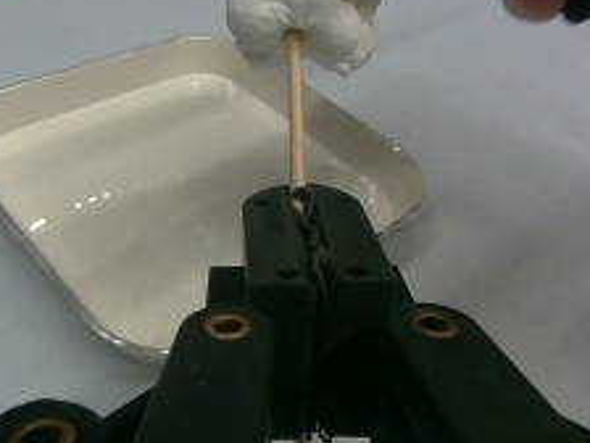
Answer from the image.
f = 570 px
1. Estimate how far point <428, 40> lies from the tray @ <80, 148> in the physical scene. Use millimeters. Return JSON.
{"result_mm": 239}
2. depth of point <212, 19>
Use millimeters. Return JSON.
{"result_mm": 345}
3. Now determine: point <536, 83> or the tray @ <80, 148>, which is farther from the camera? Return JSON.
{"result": "point <536, 83>"}
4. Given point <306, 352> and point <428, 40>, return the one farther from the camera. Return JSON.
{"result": "point <428, 40>"}
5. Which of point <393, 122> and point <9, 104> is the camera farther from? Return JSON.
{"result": "point <393, 122>"}
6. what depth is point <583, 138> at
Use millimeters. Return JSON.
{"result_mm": 323}
